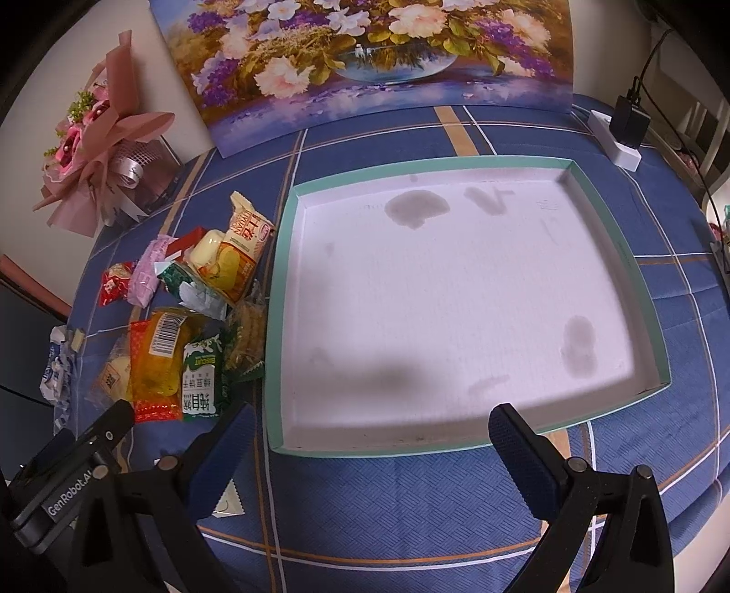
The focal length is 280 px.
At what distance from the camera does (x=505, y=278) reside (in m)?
0.205

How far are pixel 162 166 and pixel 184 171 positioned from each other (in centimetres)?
6.3

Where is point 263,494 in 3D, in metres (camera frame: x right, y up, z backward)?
(-0.086, -0.142, -0.185)

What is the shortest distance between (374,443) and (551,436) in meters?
0.130

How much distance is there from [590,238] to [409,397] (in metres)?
0.224

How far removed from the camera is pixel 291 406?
200mm

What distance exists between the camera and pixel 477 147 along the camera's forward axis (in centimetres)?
26.7

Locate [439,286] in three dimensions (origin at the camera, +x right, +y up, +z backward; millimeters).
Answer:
(55, 26, -214)

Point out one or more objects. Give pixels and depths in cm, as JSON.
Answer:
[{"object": "tray", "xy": [410, 449], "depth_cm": 16.6}]

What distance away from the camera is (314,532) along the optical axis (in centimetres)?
16.8

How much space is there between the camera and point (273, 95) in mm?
295

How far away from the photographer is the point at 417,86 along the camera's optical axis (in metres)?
0.289

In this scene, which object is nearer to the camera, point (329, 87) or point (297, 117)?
point (329, 87)

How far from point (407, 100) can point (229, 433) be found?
0.433 m

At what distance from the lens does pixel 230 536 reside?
0.569 ft

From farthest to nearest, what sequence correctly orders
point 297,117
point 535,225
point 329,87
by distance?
point 297,117 → point 329,87 → point 535,225

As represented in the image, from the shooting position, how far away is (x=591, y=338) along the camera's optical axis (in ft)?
0.565

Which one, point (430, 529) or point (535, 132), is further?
point (535, 132)
